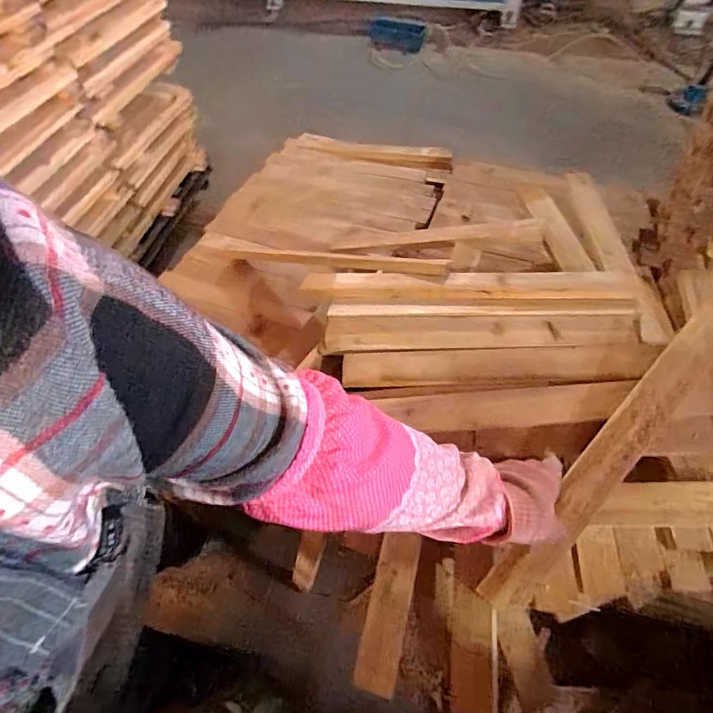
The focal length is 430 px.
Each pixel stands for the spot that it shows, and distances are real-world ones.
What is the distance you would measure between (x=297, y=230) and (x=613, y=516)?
899 mm

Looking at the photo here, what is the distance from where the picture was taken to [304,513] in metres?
0.286

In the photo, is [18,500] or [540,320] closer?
[18,500]

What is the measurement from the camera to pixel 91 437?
142 millimetres

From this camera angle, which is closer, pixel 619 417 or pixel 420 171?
pixel 619 417

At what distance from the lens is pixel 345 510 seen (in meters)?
0.293

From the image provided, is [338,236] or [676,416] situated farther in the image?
[338,236]

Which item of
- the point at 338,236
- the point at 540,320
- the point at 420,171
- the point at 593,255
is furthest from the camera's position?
the point at 420,171

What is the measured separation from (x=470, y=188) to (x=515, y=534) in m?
0.994

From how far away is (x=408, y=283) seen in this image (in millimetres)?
727

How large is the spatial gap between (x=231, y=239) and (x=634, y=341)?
34.55 inches

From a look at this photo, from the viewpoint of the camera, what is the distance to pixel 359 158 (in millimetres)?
1263

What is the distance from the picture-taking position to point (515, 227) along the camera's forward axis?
2.605 ft

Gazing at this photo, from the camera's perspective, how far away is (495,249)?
790 millimetres

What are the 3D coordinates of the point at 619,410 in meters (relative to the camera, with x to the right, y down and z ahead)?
(0.349, 0.071, 0.558)

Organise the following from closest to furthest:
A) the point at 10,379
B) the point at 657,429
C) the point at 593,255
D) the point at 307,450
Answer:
the point at 10,379, the point at 307,450, the point at 657,429, the point at 593,255

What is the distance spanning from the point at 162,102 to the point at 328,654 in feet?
6.323

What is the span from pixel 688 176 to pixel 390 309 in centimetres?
91.7

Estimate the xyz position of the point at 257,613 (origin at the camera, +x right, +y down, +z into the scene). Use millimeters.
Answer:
(-247, 644, 1068)

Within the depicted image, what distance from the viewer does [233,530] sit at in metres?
1.132

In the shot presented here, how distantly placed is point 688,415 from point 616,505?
0.512 ft

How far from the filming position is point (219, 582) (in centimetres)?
109.4

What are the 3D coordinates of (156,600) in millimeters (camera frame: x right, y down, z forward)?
(-489, 598, 1051)
